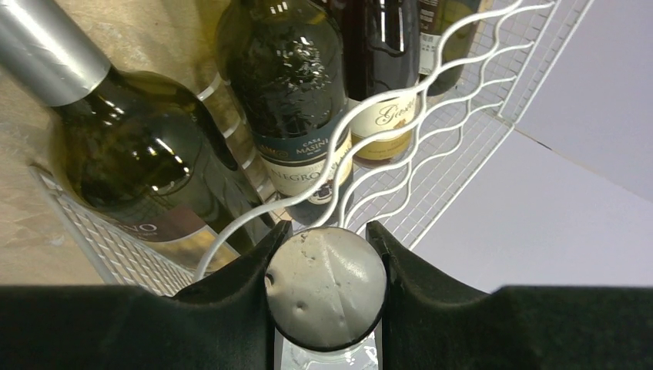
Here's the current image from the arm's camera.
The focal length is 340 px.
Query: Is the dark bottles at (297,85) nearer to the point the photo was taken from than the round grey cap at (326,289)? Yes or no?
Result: No.
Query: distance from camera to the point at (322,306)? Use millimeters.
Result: About 88 mm.
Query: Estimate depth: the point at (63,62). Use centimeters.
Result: About 10.8 cm.
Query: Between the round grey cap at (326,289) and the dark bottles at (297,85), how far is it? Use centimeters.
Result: About 12.6 cm.
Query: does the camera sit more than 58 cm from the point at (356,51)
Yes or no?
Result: No.
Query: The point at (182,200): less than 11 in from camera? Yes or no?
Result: Yes.
